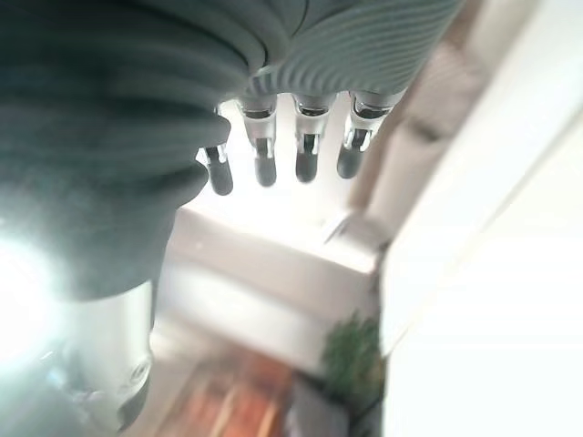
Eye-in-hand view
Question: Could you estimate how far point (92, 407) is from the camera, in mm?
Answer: 71 millimetres

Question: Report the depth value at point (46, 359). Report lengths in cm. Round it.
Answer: 7 centimetres

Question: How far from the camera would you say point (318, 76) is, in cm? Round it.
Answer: 7 centimetres

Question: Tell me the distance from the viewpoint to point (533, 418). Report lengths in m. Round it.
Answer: 0.51 metres

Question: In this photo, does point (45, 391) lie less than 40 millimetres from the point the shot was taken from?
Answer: no

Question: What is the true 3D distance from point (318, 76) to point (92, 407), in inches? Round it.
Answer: 4 inches

